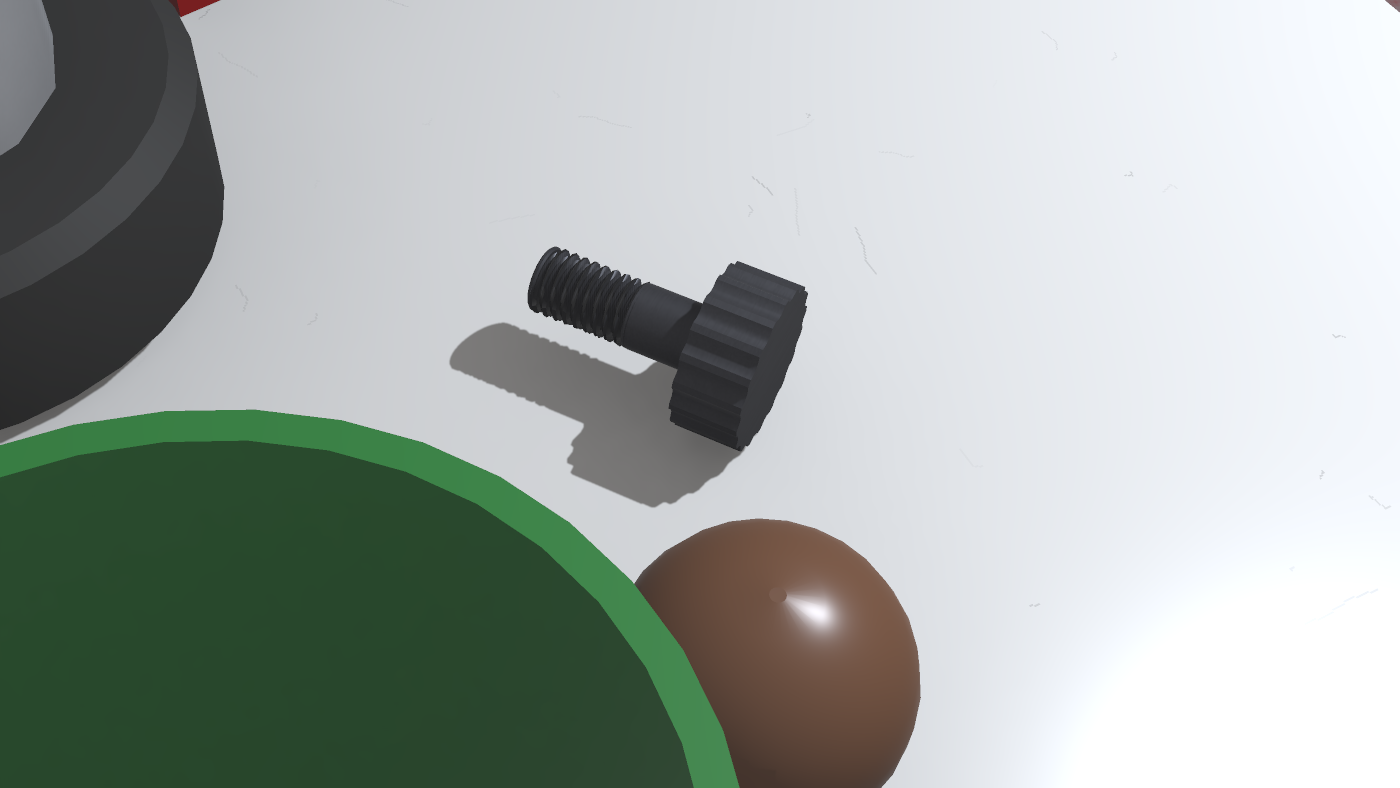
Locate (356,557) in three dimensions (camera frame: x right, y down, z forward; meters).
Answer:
(-0.028, 0.013, 0.128)

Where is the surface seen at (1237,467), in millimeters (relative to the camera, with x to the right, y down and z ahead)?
(92, 13, 268)

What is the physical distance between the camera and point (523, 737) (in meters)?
0.135

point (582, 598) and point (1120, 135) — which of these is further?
point (1120, 135)

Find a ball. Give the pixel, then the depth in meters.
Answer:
[792,651], 0.192 meters

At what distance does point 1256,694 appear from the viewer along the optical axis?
0.241 m

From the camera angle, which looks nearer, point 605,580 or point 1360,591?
point 605,580

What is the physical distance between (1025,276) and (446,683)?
183 mm

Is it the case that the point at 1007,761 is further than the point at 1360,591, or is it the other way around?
the point at 1360,591

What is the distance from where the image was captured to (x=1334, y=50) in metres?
0.342

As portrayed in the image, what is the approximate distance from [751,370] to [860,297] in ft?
0.166

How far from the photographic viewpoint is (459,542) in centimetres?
12.2

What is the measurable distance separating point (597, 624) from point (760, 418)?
0.149m

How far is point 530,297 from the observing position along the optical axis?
261 millimetres

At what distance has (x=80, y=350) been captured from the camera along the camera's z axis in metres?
0.250

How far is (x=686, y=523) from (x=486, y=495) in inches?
5.36

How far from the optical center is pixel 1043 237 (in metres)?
0.300

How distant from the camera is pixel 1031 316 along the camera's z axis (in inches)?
11.28
